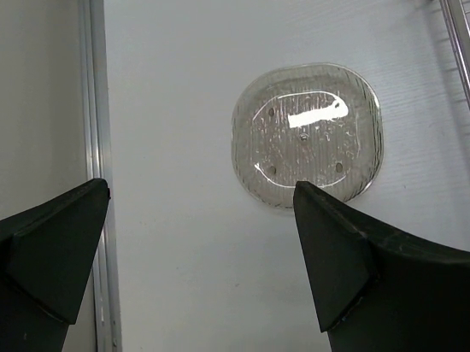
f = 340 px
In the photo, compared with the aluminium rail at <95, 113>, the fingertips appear lower.
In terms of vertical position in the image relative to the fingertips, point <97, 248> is further down.
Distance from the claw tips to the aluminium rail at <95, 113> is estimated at 40 centimeters.
